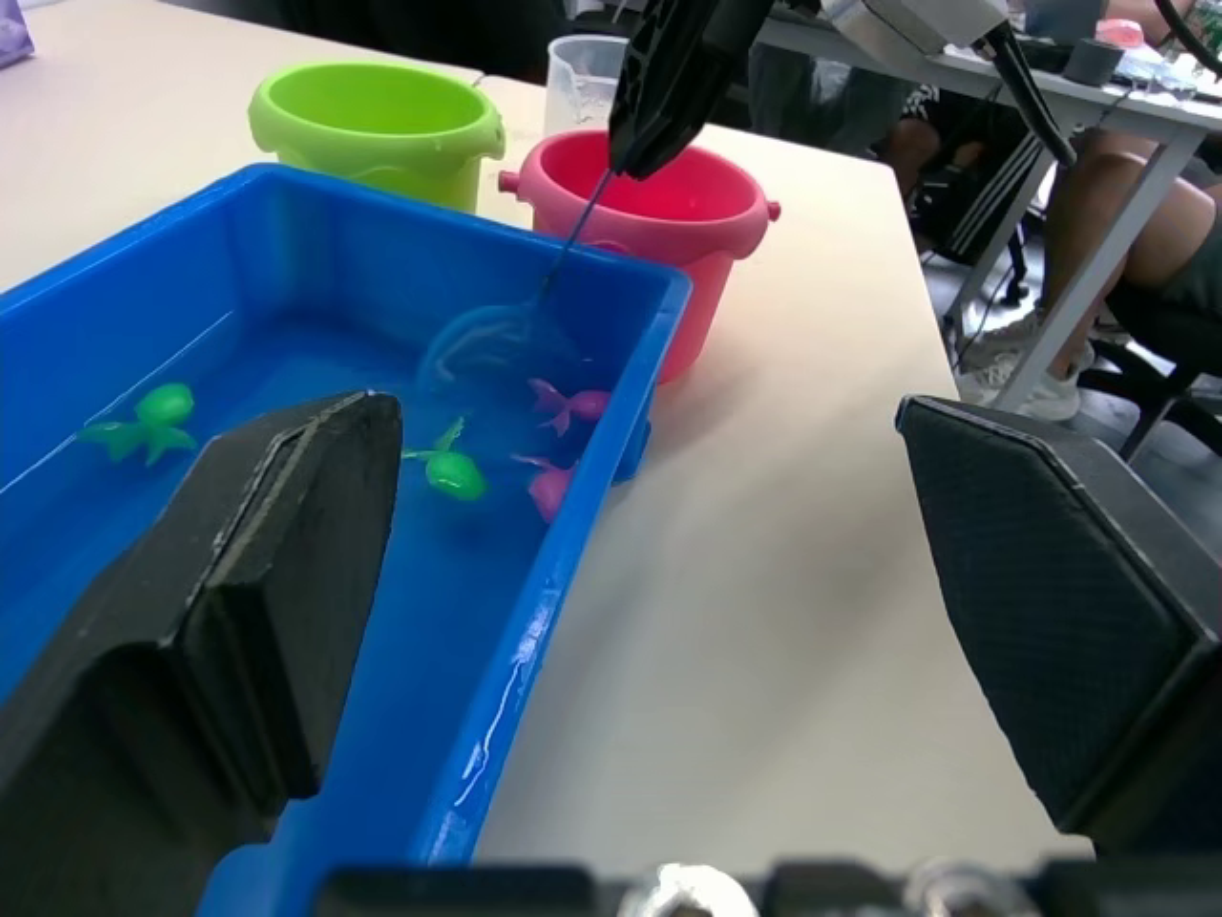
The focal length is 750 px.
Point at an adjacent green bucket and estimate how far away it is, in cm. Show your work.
Location: (430, 144)
Edges: (256, 90), (501, 156)
Span in pixels = √((501 - 256)² + (156 - 90)²) = 254 px
Physical span ≈ 11.2 cm
Depth = focal length · physical span / span in pixels = 750 · 11.2 / 254 = 33.1 cm
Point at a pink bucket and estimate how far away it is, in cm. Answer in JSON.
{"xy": [690, 228], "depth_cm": 28.5}
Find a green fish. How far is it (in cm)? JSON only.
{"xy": [167, 405], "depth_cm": 26.1}
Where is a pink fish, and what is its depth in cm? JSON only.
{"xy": [587, 405], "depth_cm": 30.4}
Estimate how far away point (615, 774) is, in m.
0.207
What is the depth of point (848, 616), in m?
0.267
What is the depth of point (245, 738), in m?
0.061
